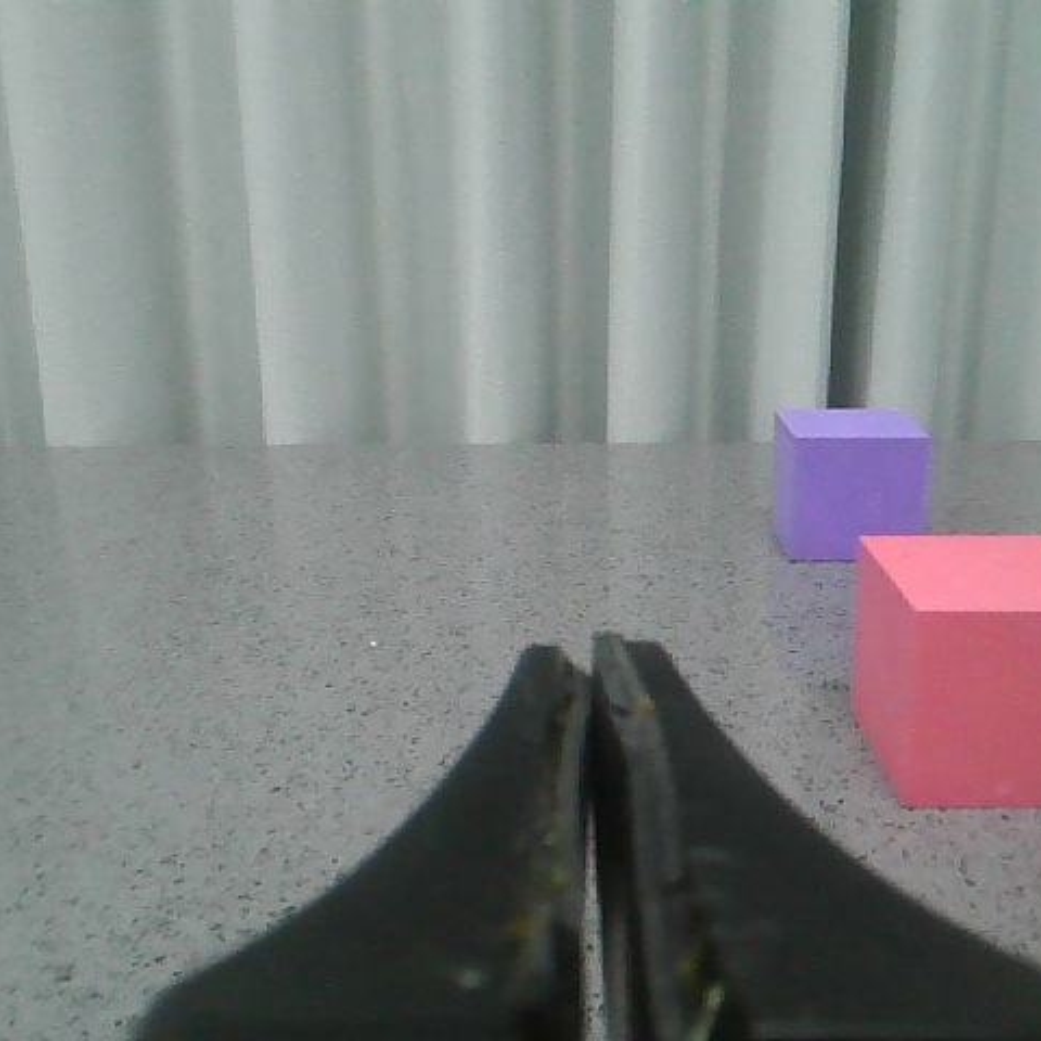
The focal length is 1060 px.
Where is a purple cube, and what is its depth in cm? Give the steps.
Pixel: (853, 467)
Endpoints: (852, 408), (852, 558)
Span in pixels = 558 - 408 = 150 px
True span: about 7.5 cm
Distance = focal length * true span / span in pixels = 1060 * 7.5 / 150 = 53.0 cm
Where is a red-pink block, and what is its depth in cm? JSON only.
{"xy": [992, 645], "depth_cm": 29.2}
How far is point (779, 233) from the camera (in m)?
0.697
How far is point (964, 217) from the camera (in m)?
0.708
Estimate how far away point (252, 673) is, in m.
0.389
